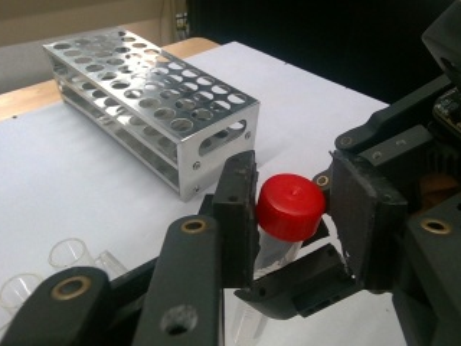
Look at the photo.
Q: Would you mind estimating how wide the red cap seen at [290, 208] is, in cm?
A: 2.0 centimetres
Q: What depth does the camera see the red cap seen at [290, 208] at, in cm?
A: 9.6 centimetres
